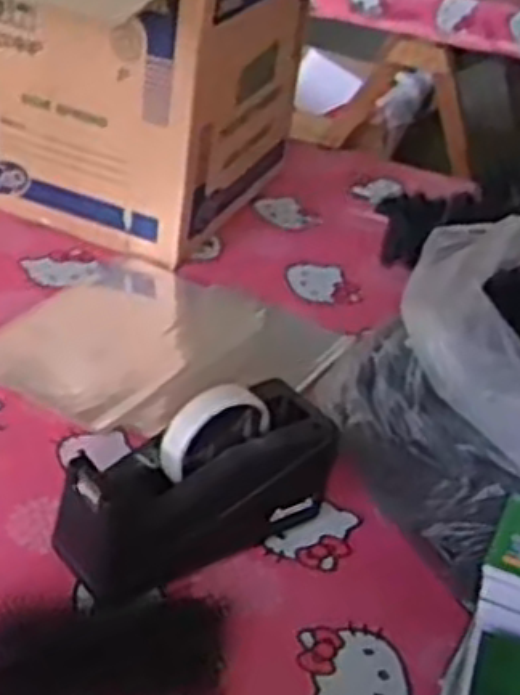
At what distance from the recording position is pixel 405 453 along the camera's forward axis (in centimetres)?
77.8

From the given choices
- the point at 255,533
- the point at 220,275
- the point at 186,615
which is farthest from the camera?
the point at 220,275

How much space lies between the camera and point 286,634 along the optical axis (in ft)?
2.355

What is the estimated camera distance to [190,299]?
1.145m

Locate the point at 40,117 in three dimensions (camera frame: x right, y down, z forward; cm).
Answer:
(-22.7, -23.5, 110.6)

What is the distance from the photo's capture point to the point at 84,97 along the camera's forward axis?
1.075 metres

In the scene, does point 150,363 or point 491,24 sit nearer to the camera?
point 150,363

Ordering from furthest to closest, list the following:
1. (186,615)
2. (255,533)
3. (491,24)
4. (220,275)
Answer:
(491,24), (220,275), (255,533), (186,615)

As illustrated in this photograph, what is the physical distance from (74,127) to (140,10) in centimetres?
15.2

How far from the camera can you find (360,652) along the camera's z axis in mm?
722

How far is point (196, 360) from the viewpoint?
1188 mm

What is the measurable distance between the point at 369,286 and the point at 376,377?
35.5 cm

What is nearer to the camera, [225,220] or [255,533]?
[255,533]

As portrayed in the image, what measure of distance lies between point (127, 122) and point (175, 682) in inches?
23.87

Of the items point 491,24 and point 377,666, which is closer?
point 377,666

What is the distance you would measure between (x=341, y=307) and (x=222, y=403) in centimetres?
41.2

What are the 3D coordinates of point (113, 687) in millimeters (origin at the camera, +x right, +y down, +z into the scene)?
(-95, 220, 653)

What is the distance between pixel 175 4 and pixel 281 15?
0.769ft

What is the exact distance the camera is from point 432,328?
0.769 metres

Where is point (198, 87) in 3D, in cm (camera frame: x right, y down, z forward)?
(-6.0, -24.4, 103.2)

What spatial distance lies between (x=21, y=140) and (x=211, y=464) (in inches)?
21.01

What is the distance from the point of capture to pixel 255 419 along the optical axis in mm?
765

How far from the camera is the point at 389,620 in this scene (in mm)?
748
